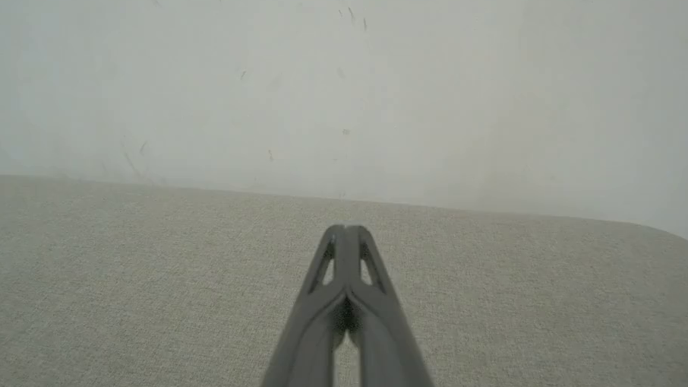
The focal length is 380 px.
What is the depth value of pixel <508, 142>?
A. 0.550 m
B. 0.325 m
A
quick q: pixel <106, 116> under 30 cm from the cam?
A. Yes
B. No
B
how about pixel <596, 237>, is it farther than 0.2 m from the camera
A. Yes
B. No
A
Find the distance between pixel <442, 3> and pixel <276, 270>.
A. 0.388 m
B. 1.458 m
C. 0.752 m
A
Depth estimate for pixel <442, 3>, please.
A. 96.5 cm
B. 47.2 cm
B
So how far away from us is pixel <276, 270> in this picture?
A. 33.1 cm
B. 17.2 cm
A
